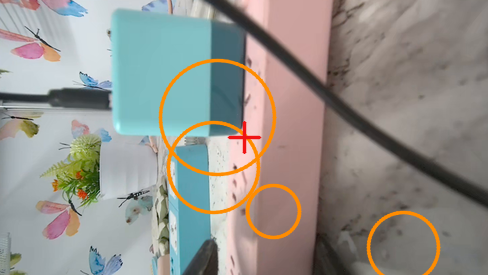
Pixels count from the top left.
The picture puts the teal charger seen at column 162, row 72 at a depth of 0.073 metres.
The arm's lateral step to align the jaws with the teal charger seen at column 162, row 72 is 0.032 metres to the left.
